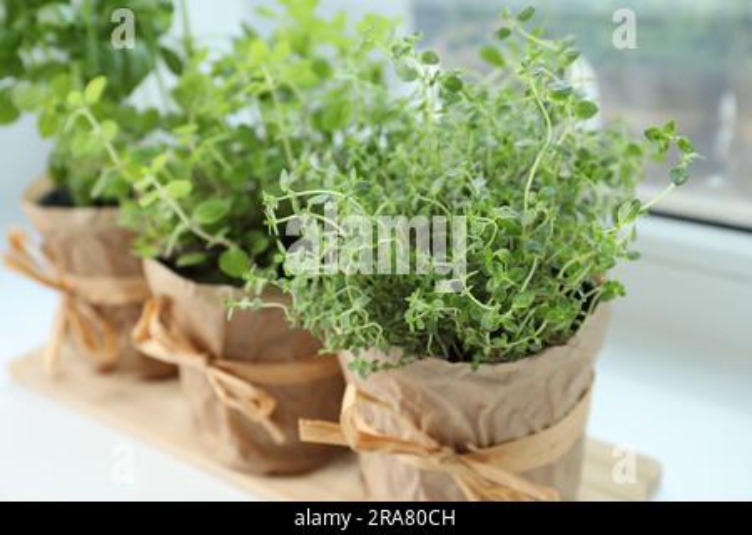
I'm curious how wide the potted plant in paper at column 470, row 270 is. 19.4 centimeters
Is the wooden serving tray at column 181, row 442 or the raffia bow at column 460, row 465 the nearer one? The raffia bow
